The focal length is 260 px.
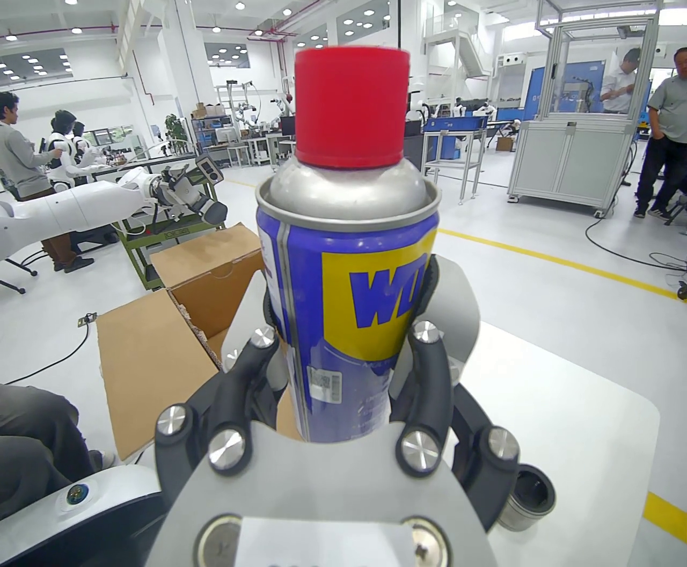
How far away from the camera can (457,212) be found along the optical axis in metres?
2.932

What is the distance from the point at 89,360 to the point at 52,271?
5.820 feet

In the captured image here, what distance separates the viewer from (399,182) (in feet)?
0.238

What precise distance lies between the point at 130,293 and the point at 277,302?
7.719ft

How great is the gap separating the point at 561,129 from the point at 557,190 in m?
0.645

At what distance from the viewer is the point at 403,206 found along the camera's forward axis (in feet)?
0.237

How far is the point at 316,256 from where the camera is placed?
0.234ft

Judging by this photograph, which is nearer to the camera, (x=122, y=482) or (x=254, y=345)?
(x=254, y=345)

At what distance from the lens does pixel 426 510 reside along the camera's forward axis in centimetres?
4.8

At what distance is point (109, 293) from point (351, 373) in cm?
251.6

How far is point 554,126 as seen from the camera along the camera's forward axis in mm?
2540

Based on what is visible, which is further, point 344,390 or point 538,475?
point 538,475

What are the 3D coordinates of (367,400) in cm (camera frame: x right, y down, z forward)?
(1.4, 5.3, 10.7)

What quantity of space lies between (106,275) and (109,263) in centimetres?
26.1

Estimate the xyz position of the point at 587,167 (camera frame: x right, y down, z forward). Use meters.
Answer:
(2.656, -1.115, 2.424)

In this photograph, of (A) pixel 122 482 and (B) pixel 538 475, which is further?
(A) pixel 122 482

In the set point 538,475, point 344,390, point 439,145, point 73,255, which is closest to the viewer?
point 344,390

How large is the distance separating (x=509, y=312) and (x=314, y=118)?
178.7cm

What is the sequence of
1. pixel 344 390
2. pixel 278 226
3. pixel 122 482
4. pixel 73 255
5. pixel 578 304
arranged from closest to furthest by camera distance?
pixel 278 226 → pixel 344 390 → pixel 122 482 → pixel 578 304 → pixel 73 255

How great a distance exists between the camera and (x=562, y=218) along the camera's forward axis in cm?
254.1

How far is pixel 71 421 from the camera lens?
0.675 m

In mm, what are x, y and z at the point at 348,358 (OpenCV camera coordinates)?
(5, 30, 91)

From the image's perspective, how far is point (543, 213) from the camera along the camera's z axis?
268.9cm
